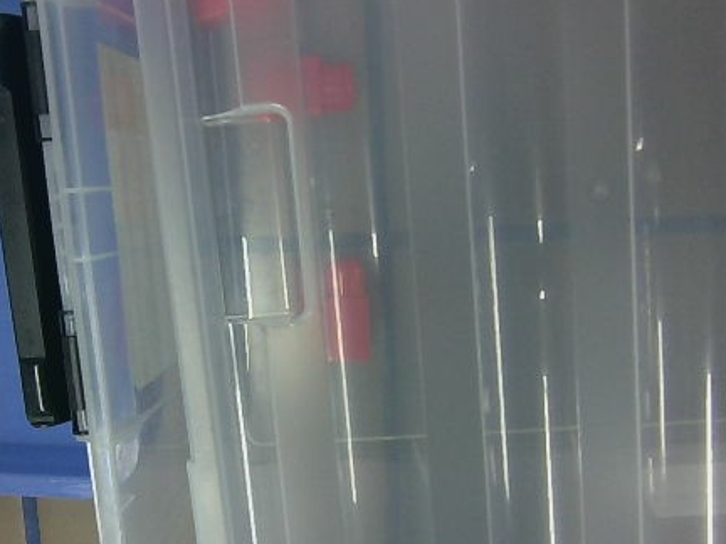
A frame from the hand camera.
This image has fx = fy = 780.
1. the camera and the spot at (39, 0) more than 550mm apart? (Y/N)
N
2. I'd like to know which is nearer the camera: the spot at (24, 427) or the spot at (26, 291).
The spot at (26, 291)
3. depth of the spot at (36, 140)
318mm
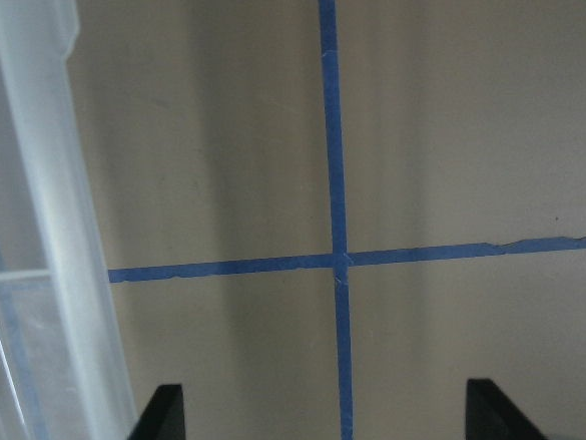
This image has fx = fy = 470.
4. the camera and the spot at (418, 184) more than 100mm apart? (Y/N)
Y
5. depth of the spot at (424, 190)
310mm
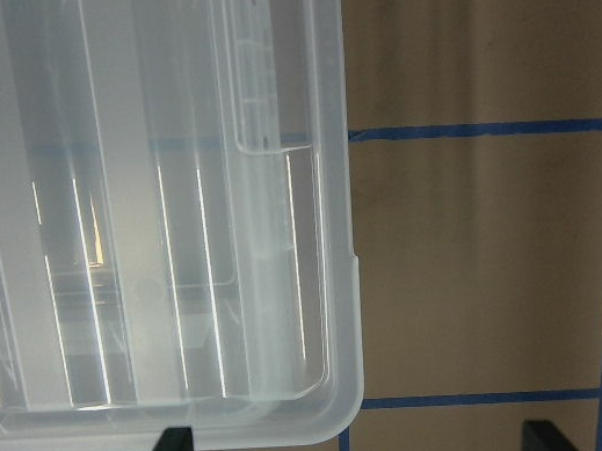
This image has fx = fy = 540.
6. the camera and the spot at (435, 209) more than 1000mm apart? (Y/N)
N
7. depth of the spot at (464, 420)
487mm
